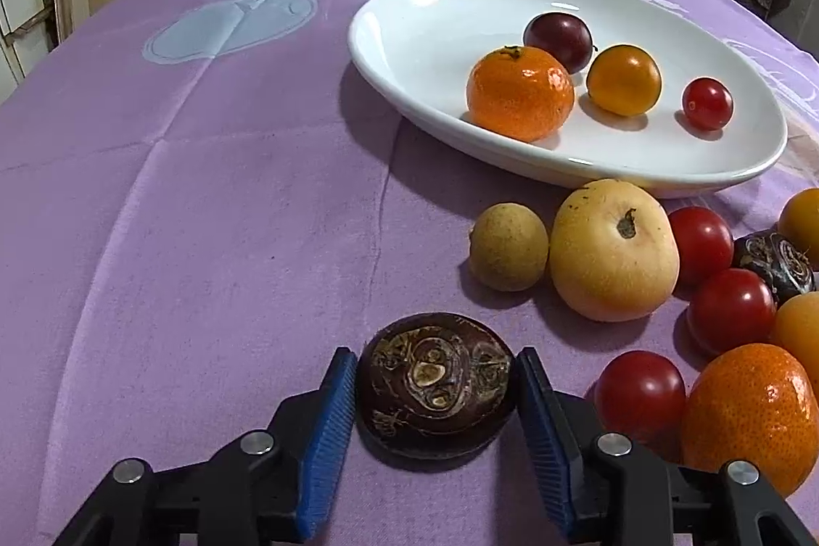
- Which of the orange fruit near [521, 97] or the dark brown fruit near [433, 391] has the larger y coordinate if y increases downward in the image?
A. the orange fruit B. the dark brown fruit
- B.
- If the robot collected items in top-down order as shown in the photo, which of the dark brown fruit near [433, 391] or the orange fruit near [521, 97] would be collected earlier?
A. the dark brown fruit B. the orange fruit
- B.
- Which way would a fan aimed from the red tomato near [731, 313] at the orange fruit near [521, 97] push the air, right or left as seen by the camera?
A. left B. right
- A.
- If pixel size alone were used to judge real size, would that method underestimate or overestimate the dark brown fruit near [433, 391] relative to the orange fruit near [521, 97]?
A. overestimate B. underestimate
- A.
